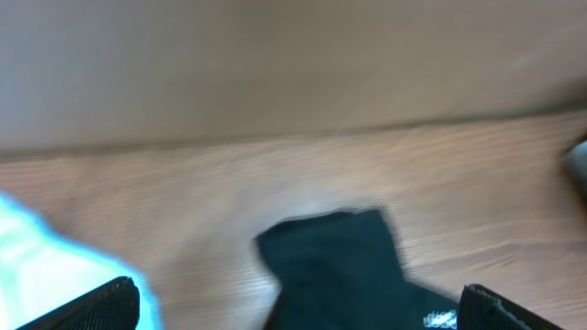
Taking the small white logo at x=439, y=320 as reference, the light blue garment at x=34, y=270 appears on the left side in the photo.
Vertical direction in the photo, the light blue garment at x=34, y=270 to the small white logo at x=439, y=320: down.
